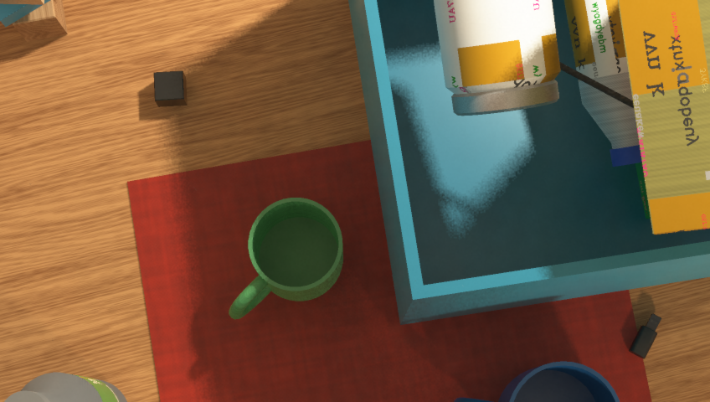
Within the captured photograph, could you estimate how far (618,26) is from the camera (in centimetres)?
102.0

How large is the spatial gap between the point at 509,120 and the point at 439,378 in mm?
215

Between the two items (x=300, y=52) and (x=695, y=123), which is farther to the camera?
(x=300, y=52)

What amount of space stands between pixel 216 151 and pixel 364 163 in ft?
0.39

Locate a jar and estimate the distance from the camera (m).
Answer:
(498,54), 0.914 m

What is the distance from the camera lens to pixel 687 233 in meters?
1.11

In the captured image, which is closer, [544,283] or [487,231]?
[544,283]

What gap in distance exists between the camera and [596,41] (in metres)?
1.02

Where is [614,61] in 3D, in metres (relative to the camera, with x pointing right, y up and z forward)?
(0.191, 0.102, 1.021)

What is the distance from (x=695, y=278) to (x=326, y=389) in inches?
11.97

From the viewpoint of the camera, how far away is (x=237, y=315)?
1045 millimetres

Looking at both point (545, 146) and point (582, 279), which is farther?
point (545, 146)

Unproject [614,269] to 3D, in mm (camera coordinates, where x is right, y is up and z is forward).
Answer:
(167, -44, 894)

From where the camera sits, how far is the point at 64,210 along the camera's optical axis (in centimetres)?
111.7

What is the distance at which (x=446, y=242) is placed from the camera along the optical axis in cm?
110.9

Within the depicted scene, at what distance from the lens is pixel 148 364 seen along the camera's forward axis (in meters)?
1.10

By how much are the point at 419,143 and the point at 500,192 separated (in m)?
0.08

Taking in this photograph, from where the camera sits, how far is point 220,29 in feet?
3.74

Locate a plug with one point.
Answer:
(645,337)
